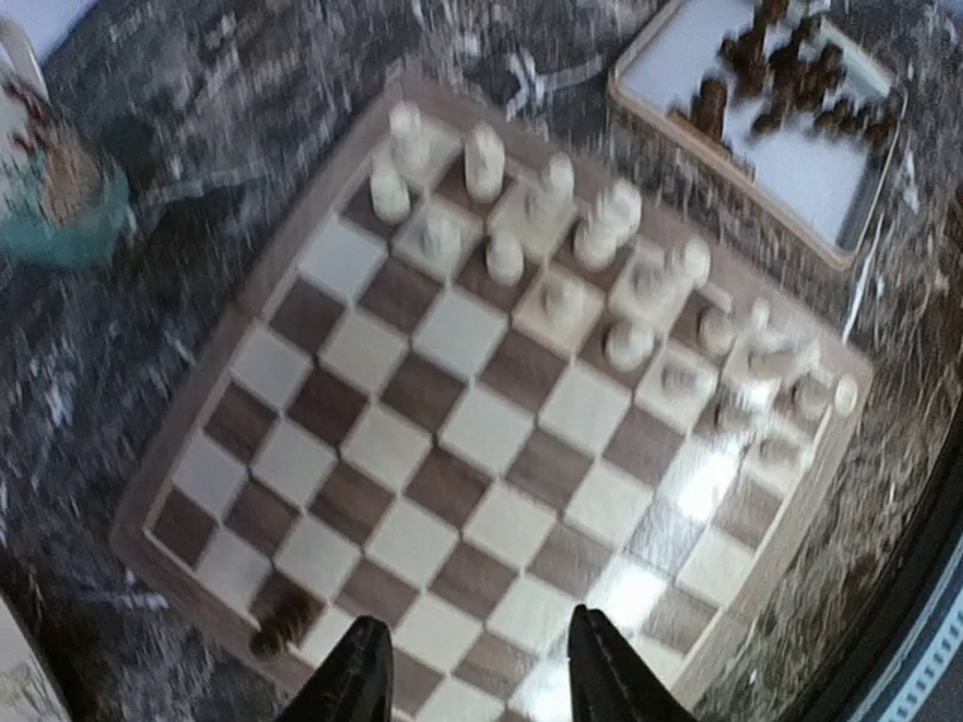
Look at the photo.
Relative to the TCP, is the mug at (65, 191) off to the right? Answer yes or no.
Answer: no
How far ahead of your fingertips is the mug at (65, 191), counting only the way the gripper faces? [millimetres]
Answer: 149mm in the pointing direction.
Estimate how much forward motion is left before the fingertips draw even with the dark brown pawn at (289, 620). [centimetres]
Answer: 7cm from the fingertips.
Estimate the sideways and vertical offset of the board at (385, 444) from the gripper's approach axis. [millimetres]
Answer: It's 38mm to the left and 30mm down in the gripper's frame.
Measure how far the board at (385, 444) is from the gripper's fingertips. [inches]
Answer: The gap is 5in.
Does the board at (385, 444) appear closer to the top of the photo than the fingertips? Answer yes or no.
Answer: Yes.
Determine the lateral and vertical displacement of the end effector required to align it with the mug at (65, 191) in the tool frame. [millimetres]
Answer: To line the gripper up with the mug at (65, 191) in its own frame, it should move 206mm to the left and 87mm up.
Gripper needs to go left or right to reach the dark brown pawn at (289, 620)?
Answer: It's left for the dark brown pawn at (289, 620).
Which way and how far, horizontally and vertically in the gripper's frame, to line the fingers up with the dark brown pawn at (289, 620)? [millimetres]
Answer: You'd move 77mm to the left and 87mm down.
